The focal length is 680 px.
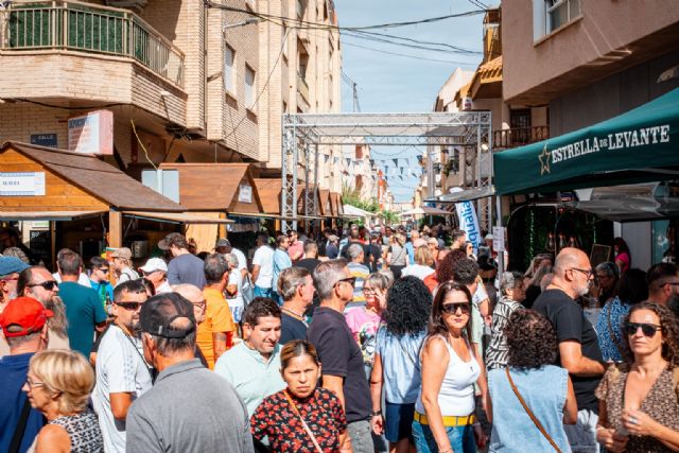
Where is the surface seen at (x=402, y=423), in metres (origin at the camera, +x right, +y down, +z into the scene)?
(0.45, 1.39, 4.80)

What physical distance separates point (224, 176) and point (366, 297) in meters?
10.5

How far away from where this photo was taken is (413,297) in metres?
4.77

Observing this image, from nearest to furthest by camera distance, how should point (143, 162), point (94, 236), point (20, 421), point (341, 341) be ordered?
1. point (20, 421)
2. point (341, 341)
3. point (94, 236)
4. point (143, 162)

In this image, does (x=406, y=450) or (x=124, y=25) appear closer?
(x=406, y=450)

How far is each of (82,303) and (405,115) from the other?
19670mm

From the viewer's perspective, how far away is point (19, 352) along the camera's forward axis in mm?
3768

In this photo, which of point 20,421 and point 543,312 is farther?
point 543,312

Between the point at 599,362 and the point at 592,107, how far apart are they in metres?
8.77

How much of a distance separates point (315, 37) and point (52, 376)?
132 ft

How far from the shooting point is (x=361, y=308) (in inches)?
268

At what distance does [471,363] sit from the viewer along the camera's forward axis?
4.33 metres

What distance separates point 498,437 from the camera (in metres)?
3.80

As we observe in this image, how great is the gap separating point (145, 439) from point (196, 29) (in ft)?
51.4

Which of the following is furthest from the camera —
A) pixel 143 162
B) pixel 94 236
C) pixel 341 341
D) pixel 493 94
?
pixel 493 94

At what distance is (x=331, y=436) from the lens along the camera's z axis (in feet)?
11.6

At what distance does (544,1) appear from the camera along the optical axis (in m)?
12.7

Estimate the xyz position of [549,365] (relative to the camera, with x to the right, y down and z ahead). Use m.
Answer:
(1.17, 0.78, 3.80)

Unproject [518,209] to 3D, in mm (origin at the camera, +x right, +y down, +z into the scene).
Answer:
(3445, -327, 13102)

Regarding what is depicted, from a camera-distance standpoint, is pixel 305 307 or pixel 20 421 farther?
pixel 305 307

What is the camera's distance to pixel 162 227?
15.5 m

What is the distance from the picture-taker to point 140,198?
1109cm

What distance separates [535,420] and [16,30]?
42.5ft
